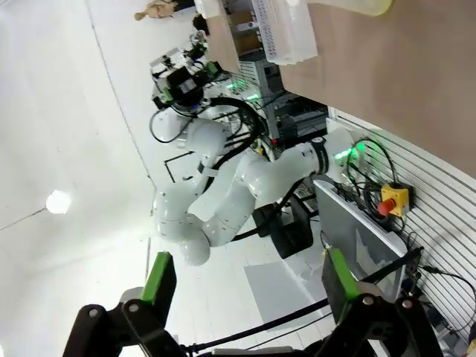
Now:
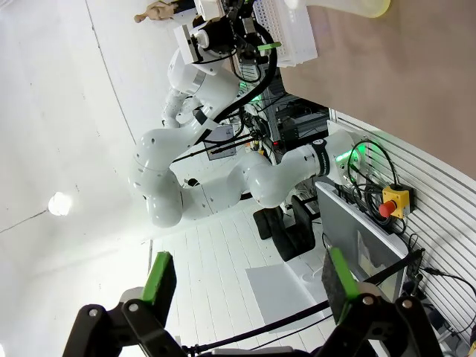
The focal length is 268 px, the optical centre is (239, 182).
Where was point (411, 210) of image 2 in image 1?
[410, 208]
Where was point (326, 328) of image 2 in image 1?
[324, 327]
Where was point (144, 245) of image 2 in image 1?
[142, 243]
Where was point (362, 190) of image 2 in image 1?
[361, 188]
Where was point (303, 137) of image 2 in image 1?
[302, 136]
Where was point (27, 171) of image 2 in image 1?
[25, 169]
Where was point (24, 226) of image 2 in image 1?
[23, 224]
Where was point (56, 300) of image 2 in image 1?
[55, 298]
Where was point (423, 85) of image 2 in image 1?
[423, 83]
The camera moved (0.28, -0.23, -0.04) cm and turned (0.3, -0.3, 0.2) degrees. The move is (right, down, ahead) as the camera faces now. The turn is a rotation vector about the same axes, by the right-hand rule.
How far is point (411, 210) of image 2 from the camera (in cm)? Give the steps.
Same point in image 1: (410, 208)
Lens distortion: too large to triangulate
Estimated depth ~ 64.5 cm
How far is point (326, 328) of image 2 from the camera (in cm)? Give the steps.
Same point in image 1: (324, 327)
Lens distortion: too large to triangulate
Estimated depth ~ 172.6 cm
